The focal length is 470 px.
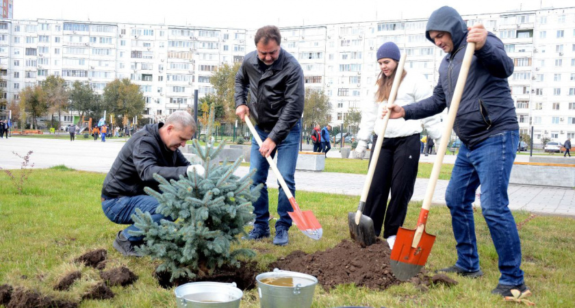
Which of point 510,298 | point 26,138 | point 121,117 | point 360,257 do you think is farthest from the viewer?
point 121,117

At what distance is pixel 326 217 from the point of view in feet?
20.2

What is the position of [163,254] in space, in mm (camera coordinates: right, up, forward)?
(-846, -683, 3199)

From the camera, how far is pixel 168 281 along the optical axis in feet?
11.3

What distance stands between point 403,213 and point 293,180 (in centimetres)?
117

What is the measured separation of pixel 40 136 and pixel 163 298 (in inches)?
1863

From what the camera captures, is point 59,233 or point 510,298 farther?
point 59,233

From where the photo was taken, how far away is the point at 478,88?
10.8 feet

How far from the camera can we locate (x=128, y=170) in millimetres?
3998

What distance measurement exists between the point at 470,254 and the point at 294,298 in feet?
6.16

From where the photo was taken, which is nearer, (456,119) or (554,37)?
(456,119)

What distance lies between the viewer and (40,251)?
407 centimetres

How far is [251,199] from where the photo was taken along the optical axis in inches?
136

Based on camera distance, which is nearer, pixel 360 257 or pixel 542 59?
pixel 360 257

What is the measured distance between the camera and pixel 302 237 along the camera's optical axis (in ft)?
16.5

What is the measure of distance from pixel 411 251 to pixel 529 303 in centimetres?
80

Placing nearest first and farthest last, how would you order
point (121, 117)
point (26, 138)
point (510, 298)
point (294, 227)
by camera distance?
point (510, 298)
point (294, 227)
point (26, 138)
point (121, 117)

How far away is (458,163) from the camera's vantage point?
12.1 ft

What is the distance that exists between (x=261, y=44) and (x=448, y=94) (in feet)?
5.90

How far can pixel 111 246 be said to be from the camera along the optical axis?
4.30 m

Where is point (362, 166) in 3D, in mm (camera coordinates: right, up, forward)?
(2771, -468, 17375)

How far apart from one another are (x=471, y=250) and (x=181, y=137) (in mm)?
2505

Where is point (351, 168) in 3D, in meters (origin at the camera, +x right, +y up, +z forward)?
(2.24, -0.49, 16.45)
